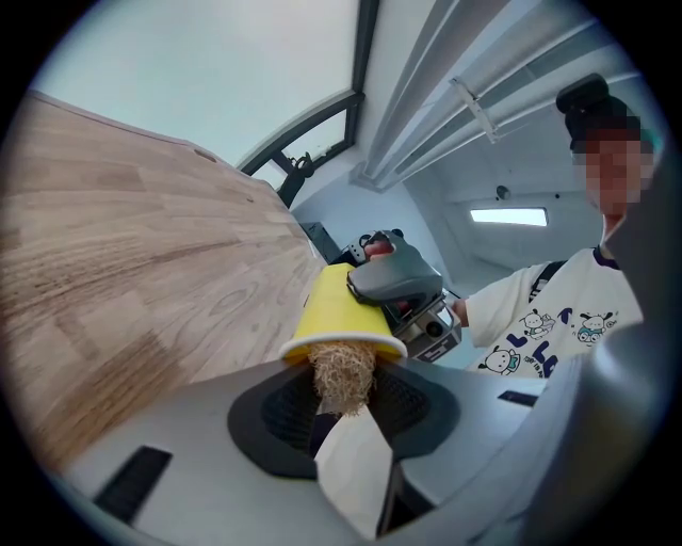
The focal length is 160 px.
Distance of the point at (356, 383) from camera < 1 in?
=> Nope.
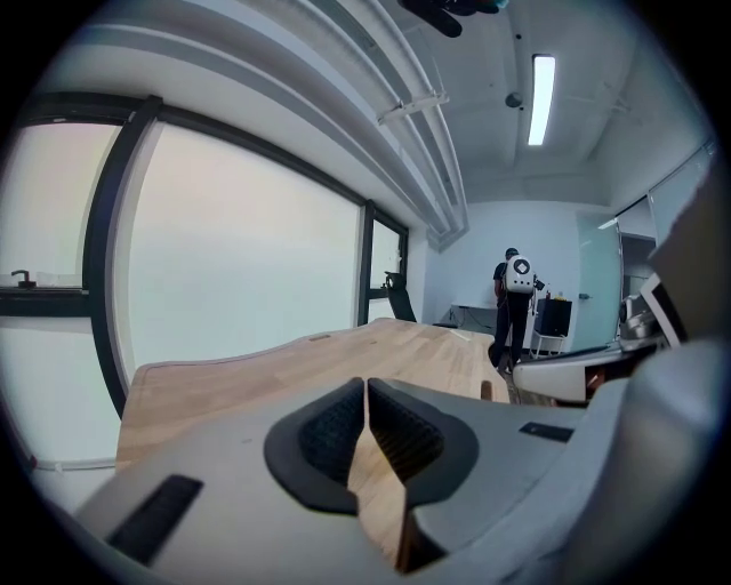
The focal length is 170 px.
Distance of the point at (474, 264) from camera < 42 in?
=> Nope.
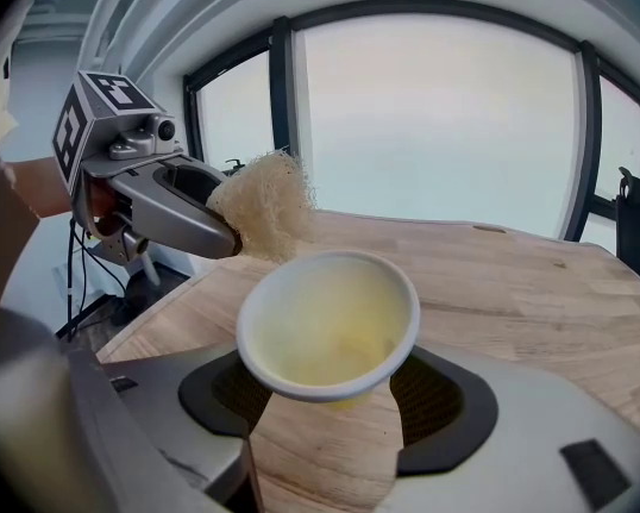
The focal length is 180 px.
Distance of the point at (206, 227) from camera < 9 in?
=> Yep.
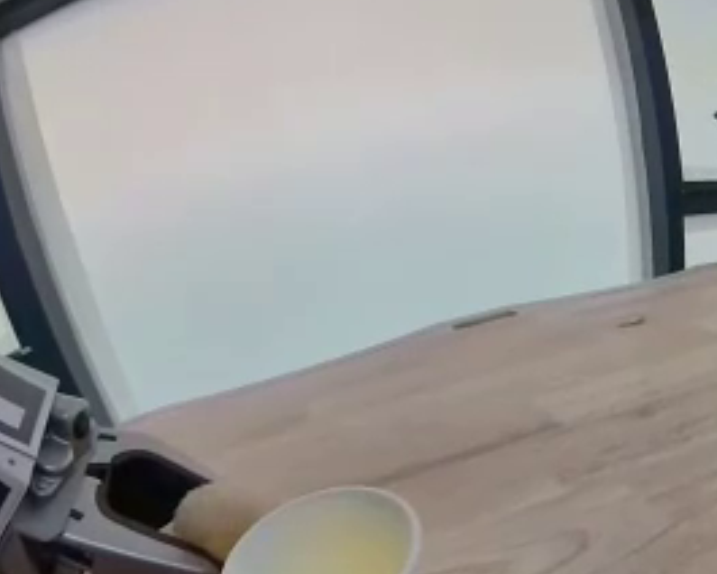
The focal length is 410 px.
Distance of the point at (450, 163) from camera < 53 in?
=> Yep.
